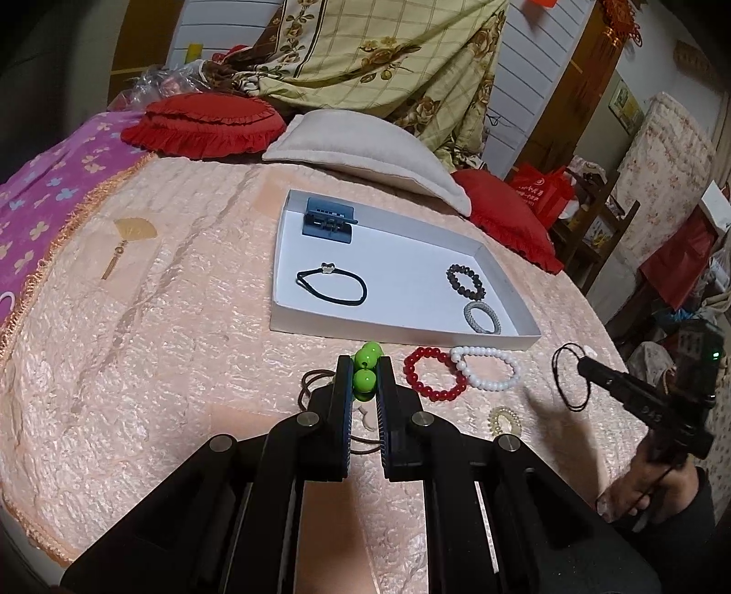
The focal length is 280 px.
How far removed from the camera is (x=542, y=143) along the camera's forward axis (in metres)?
1.07

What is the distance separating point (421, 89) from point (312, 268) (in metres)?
0.92

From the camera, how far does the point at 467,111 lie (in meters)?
0.88

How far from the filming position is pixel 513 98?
93.4 cm

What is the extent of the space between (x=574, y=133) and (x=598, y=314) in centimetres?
108.2

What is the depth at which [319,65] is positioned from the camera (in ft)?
2.31

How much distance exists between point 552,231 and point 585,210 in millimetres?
213

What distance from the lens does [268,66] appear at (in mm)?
679

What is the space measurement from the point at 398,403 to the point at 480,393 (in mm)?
203

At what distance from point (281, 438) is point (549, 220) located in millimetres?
1394

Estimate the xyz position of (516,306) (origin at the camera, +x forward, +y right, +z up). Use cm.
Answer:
(36.5, 22.3, -0.8)

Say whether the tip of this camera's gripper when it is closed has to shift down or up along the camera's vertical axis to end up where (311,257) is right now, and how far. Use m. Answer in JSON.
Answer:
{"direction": "up", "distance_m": 0.082}

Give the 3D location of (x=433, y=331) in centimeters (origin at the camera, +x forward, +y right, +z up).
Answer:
(24.8, 6.4, -2.8)

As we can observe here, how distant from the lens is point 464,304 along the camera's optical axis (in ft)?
1.14

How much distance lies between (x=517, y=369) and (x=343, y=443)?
0.968 ft

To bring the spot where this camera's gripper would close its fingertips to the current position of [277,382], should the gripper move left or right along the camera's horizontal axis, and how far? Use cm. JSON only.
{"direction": "left", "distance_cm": 6.1}

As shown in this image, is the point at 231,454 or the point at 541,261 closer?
the point at 231,454

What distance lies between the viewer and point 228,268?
0.24m

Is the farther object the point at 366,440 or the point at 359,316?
the point at 359,316

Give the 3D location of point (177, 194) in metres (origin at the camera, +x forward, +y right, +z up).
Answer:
(0.297, -0.245, 0.141)

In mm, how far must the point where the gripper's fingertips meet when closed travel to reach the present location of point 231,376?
106

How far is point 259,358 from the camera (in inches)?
7.82

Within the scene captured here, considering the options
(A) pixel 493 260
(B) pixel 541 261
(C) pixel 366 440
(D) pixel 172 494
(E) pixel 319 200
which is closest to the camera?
(D) pixel 172 494

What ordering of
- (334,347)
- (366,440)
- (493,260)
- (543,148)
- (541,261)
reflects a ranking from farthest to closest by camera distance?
(543,148) → (541,261) → (493,260) → (334,347) → (366,440)

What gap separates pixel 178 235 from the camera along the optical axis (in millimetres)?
250

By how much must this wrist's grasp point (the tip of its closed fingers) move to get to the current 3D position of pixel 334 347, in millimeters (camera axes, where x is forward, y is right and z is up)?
(101, -23, -4)

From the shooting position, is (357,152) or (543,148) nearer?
(357,152)
